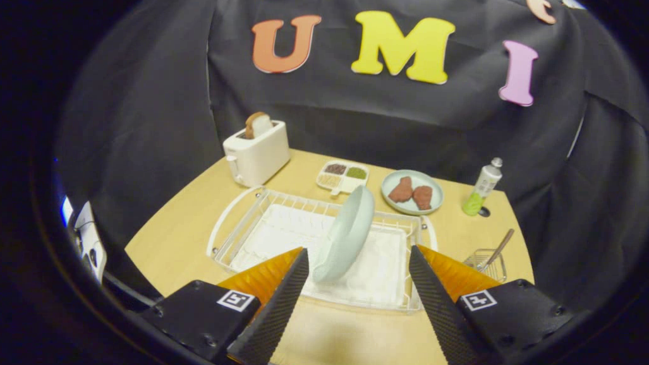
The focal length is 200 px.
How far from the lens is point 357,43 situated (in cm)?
54.9

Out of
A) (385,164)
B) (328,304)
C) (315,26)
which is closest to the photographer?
(328,304)

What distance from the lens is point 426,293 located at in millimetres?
92

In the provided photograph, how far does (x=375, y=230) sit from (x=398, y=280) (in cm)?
15.5

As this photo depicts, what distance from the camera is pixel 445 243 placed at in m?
0.43

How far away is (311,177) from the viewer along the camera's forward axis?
2.227 ft

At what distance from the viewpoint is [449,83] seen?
20.91 inches

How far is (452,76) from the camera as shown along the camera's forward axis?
509 millimetres

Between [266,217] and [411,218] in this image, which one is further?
[266,217]

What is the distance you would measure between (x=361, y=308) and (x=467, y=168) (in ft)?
2.46

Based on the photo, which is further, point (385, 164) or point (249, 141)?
point (385, 164)

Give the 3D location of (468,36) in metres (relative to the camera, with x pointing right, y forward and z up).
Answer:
(0.466, 0.378, 0.589)

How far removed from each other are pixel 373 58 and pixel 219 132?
89.4 centimetres

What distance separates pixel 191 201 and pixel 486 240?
894 millimetres

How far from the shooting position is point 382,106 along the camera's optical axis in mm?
677

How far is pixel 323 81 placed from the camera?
68.5 cm

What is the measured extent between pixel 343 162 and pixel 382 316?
1.939ft

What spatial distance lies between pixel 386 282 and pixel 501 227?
436mm

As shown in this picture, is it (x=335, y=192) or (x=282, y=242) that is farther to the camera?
(x=335, y=192)

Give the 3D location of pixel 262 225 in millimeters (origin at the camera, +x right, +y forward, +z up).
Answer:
(-158, 487, -122)

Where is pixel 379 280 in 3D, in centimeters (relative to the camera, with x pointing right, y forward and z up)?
(10.0, 35.6, -23.0)

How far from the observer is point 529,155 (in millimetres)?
530

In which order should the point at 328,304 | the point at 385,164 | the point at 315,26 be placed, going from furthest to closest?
1. the point at 385,164
2. the point at 315,26
3. the point at 328,304
